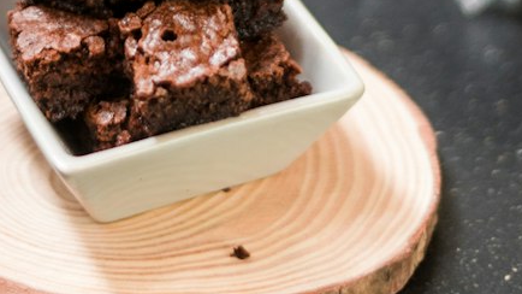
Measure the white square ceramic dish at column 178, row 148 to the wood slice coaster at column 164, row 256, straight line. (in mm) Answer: 34
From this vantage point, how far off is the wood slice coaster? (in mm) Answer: 802
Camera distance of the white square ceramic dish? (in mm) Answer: 787
